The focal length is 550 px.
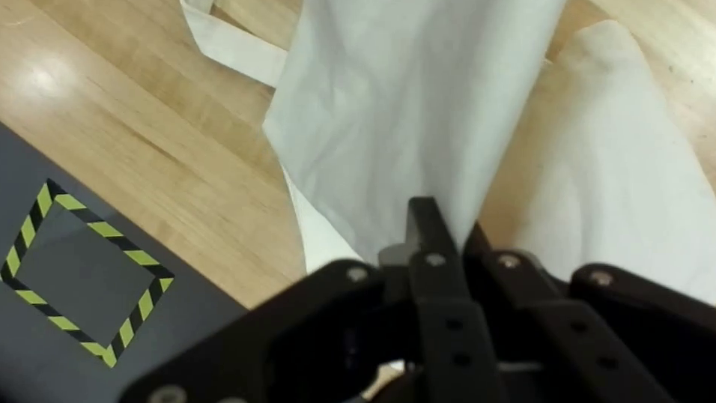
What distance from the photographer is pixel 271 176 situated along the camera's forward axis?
38.0 cm

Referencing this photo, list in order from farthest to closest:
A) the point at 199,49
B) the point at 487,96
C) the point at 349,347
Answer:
the point at 199,49 > the point at 487,96 > the point at 349,347

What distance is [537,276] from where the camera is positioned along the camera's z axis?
0.403 feet

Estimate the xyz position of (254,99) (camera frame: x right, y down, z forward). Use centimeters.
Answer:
(-6.9, -6.8, 36.1)

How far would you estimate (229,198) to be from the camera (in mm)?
392

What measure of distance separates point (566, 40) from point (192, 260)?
0.300 m

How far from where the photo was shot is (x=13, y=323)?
189.5 cm

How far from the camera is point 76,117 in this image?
393mm

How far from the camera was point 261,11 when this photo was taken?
34.0 centimetres

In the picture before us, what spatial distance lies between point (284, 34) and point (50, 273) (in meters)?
1.768

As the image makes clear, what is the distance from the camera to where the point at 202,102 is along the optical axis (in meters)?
0.369

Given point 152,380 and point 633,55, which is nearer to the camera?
point 152,380

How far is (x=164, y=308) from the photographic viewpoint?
5.714 feet

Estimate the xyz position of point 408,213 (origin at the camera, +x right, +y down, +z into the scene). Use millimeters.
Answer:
(15, 3, 161)

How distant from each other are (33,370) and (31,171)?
2.491ft

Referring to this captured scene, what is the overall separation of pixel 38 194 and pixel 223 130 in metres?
1.597

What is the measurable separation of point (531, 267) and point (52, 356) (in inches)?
84.95

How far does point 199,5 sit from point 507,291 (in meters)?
0.302

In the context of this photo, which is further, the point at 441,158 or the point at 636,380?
the point at 441,158

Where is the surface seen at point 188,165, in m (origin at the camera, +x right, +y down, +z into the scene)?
(-0.121, -0.026, 0.389)

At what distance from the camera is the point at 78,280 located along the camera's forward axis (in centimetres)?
177.4

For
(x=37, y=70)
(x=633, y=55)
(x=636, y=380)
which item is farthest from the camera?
(x=37, y=70)
